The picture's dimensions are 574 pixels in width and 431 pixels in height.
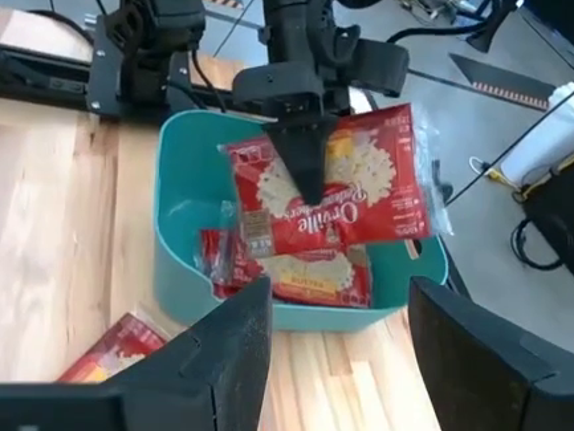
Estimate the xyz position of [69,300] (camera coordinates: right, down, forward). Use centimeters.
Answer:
(-18.8, 7.4, 37.9)

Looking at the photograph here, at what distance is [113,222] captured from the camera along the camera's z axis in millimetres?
443

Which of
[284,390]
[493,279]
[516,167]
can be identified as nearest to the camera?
[284,390]

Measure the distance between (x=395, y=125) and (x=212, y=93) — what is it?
35.7 centimetres

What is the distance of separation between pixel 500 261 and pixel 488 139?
110.0 centimetres

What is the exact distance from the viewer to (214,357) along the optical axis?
0.065 meters

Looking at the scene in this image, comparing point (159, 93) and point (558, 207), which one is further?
point (558, 207)

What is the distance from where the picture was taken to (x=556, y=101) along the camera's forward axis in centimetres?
221.8

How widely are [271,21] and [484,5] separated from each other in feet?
14.282

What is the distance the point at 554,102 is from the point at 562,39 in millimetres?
3183

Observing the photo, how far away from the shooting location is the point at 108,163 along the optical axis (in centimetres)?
48.8

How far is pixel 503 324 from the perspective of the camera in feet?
0.248

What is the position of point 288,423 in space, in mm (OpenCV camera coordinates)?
(2, 185, 379)

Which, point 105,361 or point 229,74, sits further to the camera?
point 229,74

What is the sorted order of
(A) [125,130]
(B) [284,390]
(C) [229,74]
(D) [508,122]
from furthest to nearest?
1. (D) [508,122]
2. (C) [229,74]
3. (A) [125,130]
4. (B) [284,390]

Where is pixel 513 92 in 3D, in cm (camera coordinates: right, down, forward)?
(186.2, -101.1, 344.0)

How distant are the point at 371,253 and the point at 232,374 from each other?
0.450m

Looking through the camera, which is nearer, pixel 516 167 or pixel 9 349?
pixel 9 349

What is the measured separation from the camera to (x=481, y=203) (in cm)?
229.1

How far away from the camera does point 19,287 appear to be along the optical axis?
1.215 feet

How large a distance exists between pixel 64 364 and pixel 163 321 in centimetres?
8.5

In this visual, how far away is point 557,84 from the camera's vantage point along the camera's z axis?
156.16 inches

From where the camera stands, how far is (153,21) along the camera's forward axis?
43.7 centimetres
